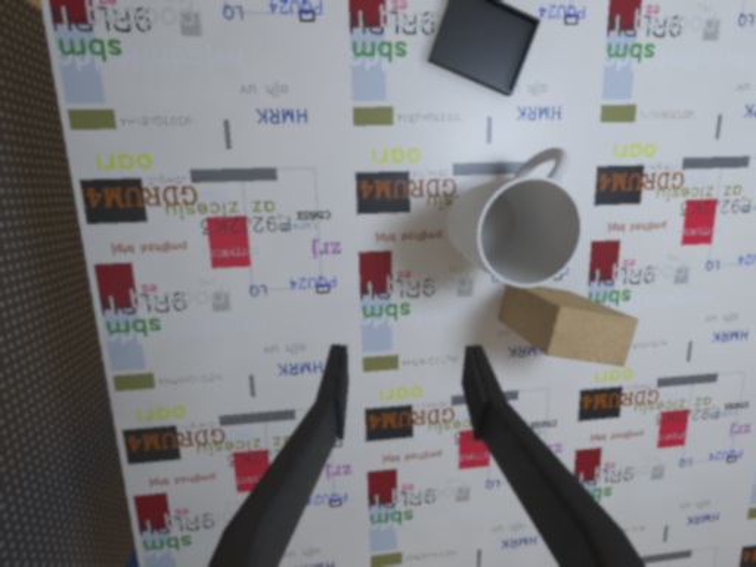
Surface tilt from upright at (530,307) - 0°
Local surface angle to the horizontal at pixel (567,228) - 89°
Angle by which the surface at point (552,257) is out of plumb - 1°
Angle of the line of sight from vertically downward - 14°
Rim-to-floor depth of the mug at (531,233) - 10.2 centimetres
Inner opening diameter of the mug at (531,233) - 7.8 centimetres
